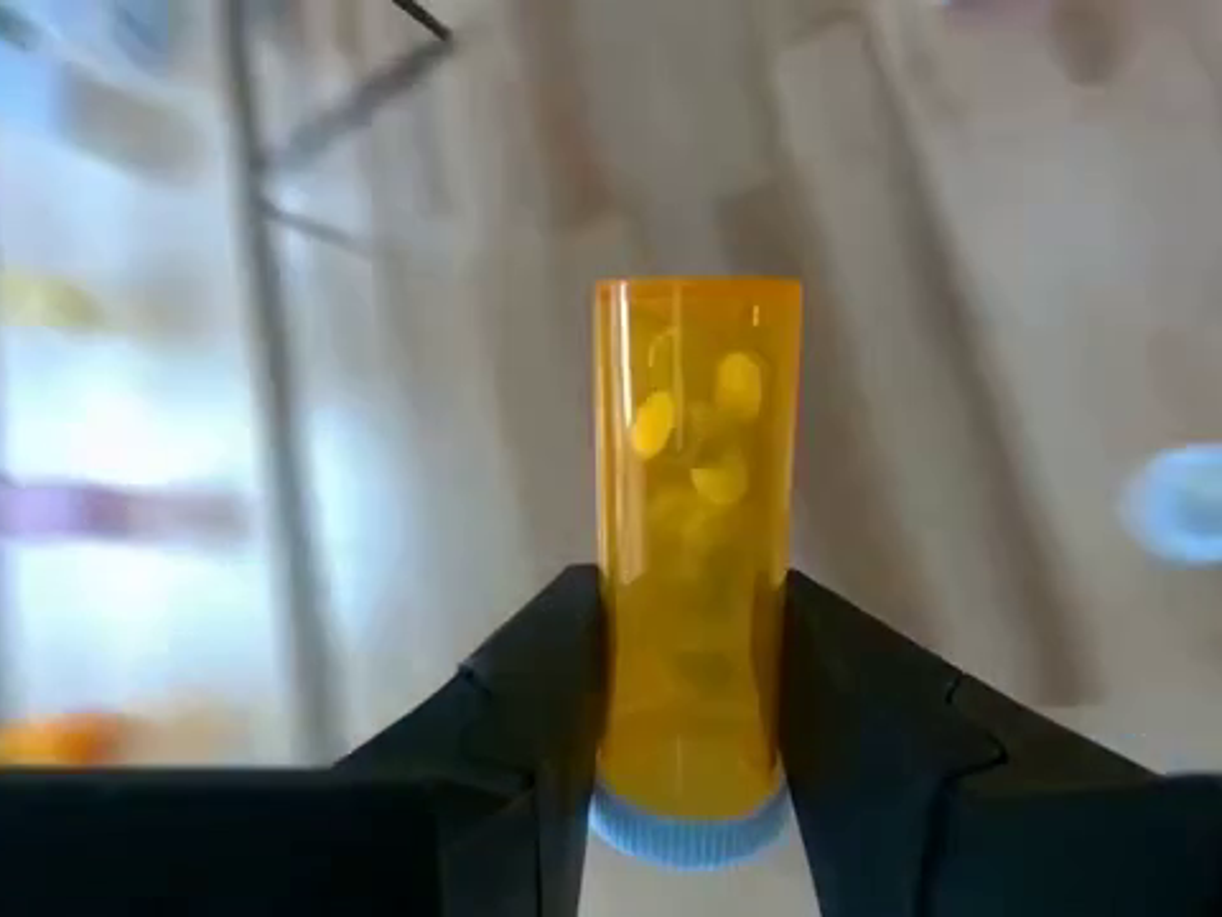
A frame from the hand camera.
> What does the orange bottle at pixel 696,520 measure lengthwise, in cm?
6.2
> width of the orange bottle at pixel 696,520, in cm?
2.0
